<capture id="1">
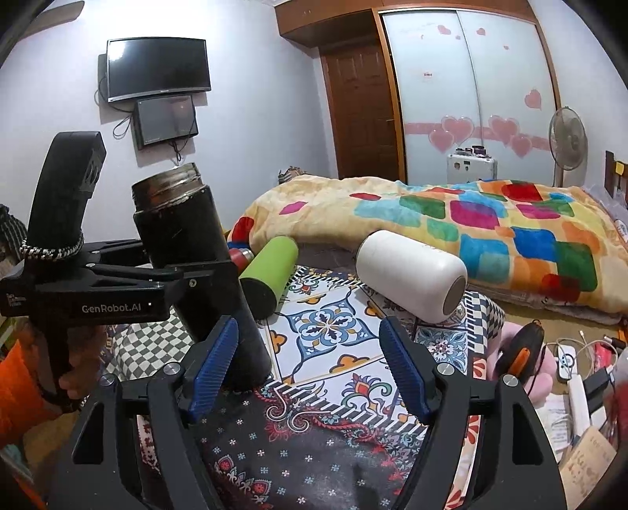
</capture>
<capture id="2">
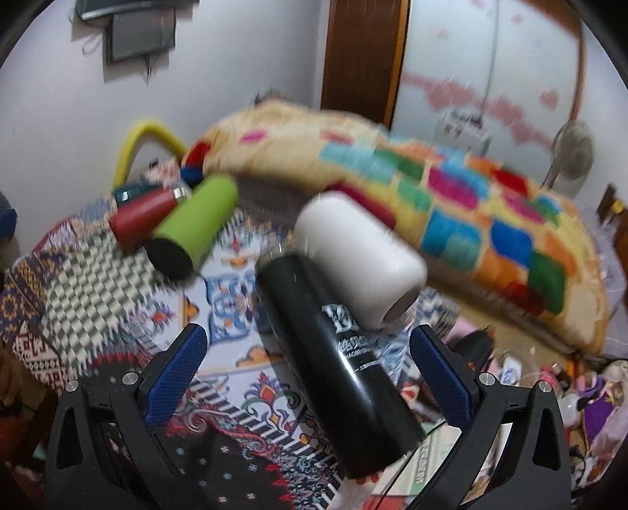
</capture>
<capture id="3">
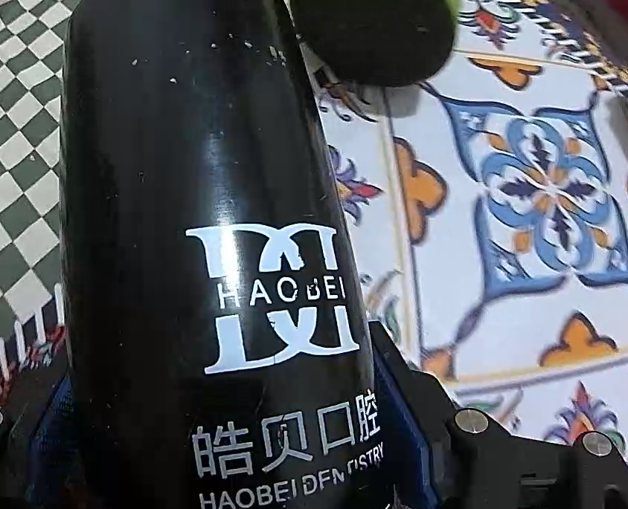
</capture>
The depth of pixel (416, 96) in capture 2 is 144 centimetres.
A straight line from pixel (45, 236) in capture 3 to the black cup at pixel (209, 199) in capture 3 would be 11 centimetres long.
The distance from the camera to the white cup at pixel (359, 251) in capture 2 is 20 centimetres.
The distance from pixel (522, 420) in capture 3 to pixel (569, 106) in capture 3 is 15 centimetres.
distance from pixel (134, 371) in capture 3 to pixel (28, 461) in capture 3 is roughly 3 centimetres
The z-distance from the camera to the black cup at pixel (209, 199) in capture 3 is 7 centimetres.
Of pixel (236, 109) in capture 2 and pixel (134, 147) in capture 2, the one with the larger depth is pixel (236, 109) in capture 2.
